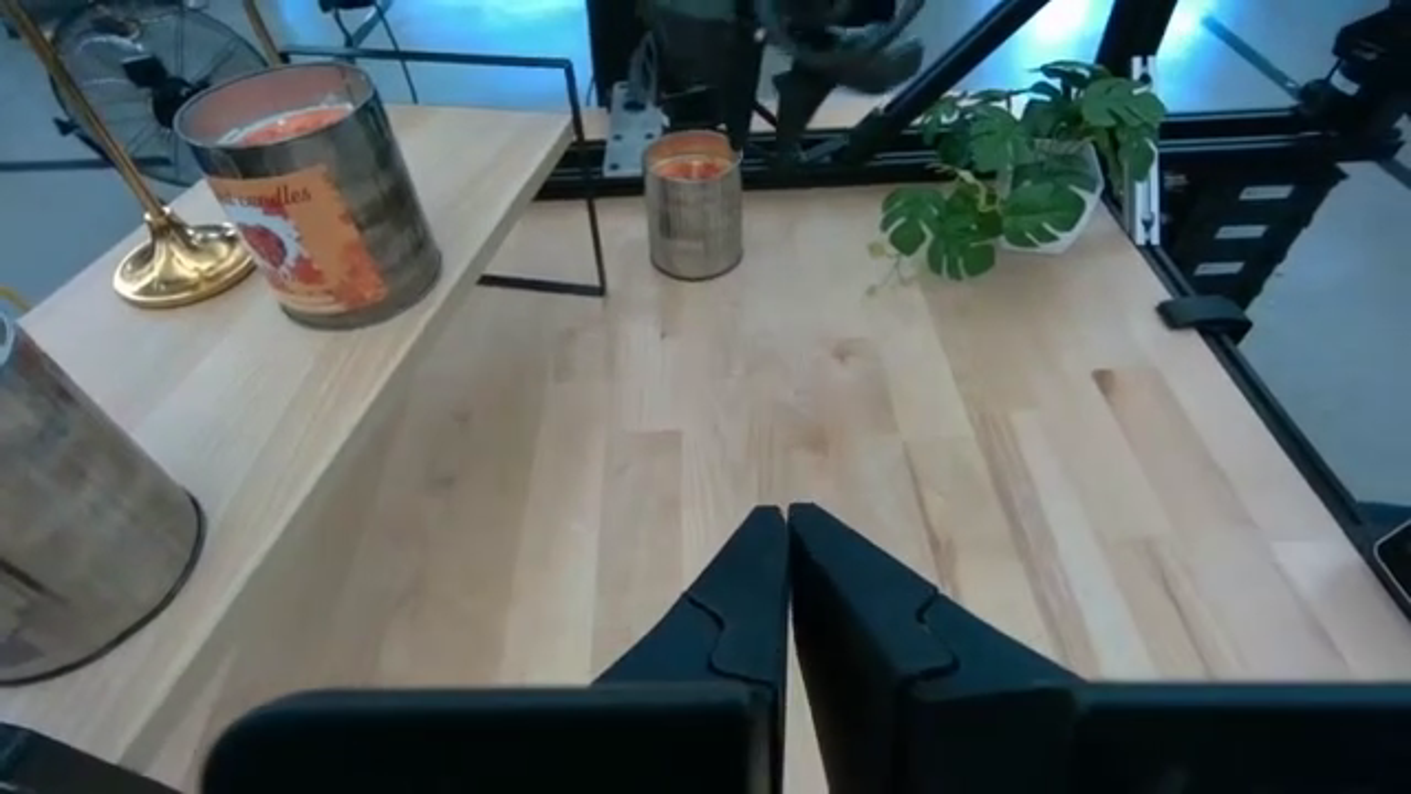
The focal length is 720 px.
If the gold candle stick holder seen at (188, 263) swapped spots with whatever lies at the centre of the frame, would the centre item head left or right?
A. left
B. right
A.
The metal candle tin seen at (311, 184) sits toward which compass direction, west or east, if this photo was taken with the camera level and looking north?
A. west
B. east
A.
